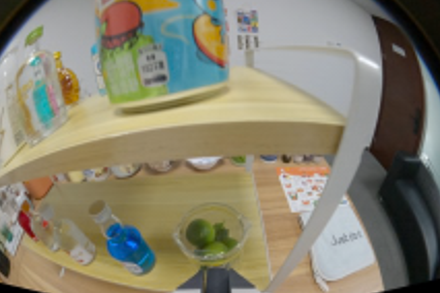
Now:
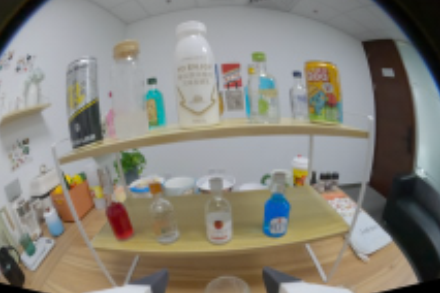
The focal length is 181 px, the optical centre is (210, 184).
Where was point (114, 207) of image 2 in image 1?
[19, 216]
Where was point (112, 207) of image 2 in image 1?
[19, 216]
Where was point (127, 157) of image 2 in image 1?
hidden
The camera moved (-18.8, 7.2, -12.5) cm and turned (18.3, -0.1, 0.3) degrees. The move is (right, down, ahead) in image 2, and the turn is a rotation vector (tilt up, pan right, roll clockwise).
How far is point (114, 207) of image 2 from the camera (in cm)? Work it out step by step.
Same point in image 1: (19, 216)
Lens distortion: too large to triangulate
Estimated depth ≈ 26.5 cm
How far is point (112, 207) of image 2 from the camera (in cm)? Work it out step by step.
Same point in image 1: (19, 216)
Lens distortion: too large to triangulate
Estimated depth ≈ 26.5 cm
